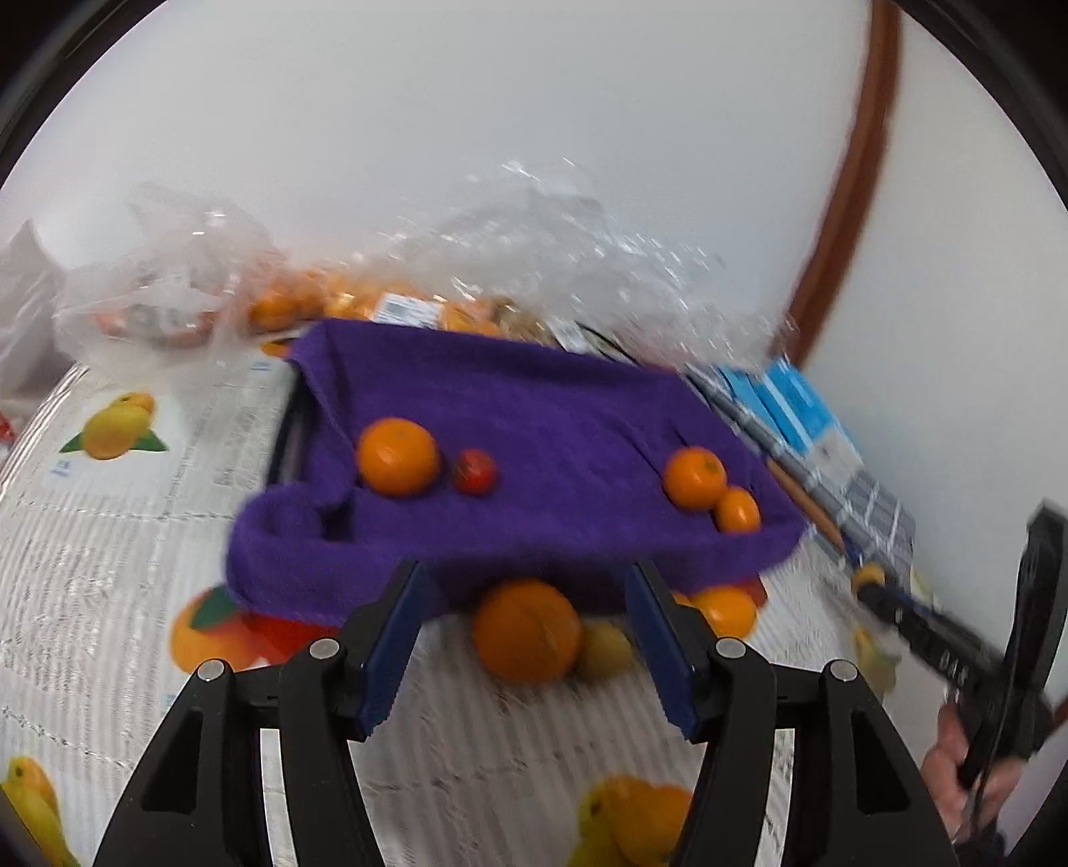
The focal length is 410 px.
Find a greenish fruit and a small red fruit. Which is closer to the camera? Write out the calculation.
Greenish fruit: pixel (605, 651), depth ≈ 15.1 cm
Small red fruit: pixel (474, 472), depth ≈ 20.8 cm
Depths: 15.1 < 20.8
Answer: greenish fruit
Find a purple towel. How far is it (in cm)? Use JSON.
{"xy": [508, 401], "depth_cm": 30.8}
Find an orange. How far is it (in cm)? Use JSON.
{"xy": [528, 631], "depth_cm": 13.7}
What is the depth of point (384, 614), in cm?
8.5
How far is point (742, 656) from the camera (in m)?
0.07
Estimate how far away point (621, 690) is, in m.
0.16
